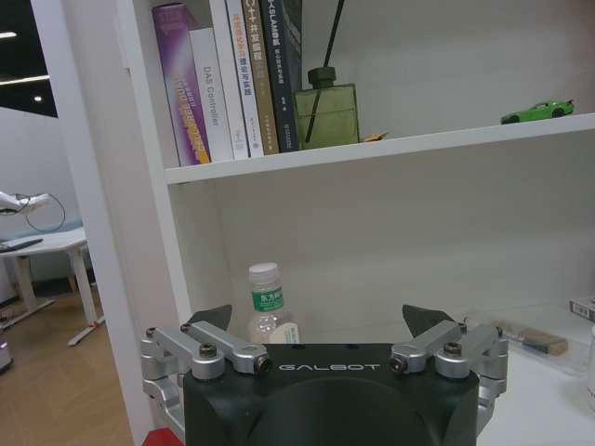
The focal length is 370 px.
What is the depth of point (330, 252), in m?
0.694
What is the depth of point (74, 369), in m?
2.266
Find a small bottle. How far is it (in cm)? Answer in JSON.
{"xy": [273, 325], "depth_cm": 47.6}
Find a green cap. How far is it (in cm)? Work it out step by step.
Pixel: (321, 76)
Endpoints: (309, 79), (334, 75)
Size in the image = √((334 − 309)² + (79 − 75)²) = 25 px
Actual size ≈ 3.7 cm
Distance from the camera = focal length × actual size ÷ size in the image = 370 × 3.7 ÷ 25 = 54.8 cm
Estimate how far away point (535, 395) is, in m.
0.469
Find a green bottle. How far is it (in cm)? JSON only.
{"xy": [336, 127], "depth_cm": 53.1}
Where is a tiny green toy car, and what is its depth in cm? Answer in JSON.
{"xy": [548, 109], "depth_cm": 46.7}
